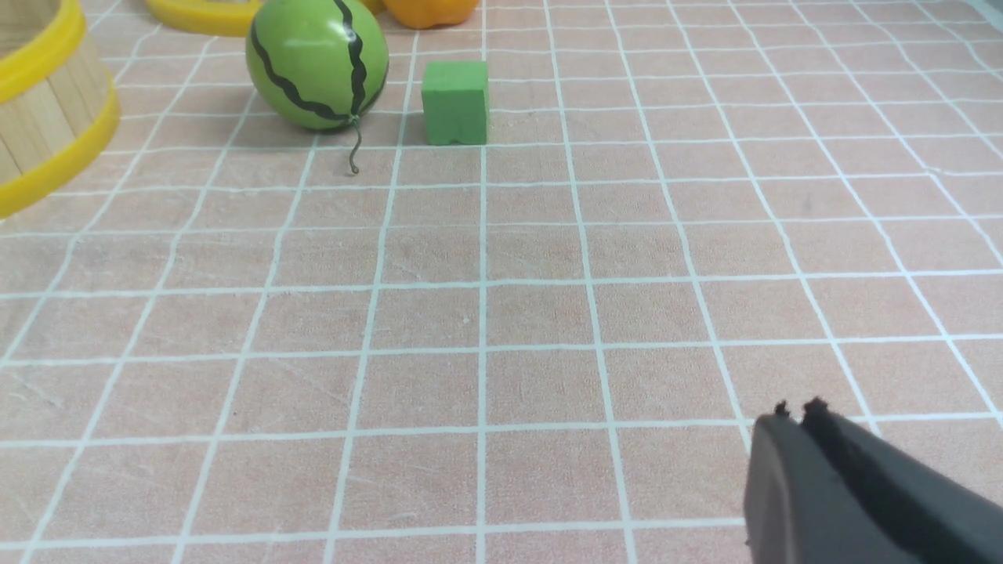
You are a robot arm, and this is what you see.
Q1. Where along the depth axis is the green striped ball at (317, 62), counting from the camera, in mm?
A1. 377 mm

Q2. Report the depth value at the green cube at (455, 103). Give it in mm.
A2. 397 mm

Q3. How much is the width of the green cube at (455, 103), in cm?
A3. 3.6 cm

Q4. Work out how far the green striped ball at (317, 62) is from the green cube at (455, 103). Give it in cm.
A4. 7.5 cm

